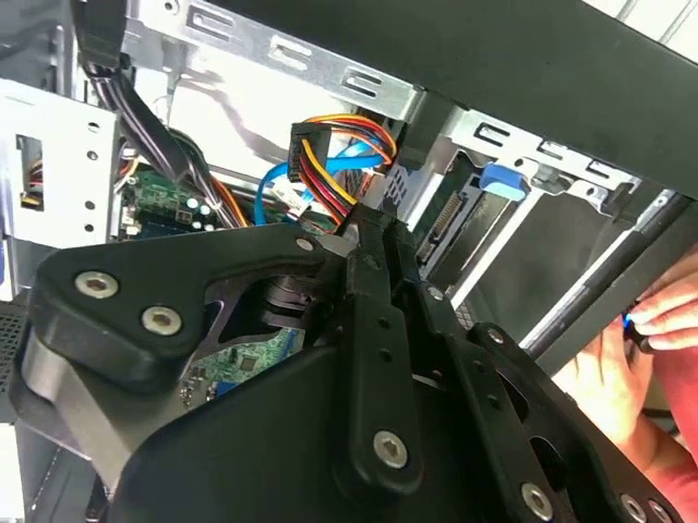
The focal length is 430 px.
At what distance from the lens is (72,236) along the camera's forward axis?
159 mm

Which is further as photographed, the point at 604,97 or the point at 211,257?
the point at 604,97

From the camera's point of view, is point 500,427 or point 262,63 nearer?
point 500,427

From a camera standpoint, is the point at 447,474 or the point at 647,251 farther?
the point at 647,251

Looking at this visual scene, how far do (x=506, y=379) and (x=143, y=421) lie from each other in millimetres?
85

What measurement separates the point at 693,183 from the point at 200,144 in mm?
284

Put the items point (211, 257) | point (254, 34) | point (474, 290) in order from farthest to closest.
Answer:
point (474, 290) > point (254, 34) > point (211, 257)

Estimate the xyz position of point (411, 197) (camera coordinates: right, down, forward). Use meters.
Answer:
(0.029, -0.027, 0.193)

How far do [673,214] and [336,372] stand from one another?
0.158m

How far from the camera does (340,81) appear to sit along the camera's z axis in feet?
0.416

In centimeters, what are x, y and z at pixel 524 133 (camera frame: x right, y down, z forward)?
(5.8, -4.1, 14.2)

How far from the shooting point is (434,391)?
3.66 inches

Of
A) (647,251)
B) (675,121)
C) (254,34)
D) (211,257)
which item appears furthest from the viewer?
(647,251)

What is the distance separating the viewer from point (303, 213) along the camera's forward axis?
0.283 metres

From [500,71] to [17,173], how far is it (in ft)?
0.517

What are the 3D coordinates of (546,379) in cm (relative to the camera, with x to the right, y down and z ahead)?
(5.2, 3.1, 11.1)

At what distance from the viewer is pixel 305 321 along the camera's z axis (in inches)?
4.62

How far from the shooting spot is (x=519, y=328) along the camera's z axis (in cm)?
24.5

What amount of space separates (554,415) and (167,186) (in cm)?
29.1

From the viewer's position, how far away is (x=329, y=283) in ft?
0.389

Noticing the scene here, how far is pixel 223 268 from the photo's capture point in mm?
91

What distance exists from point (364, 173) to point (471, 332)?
5.98 inches

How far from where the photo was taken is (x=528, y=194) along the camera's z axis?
0.575ft
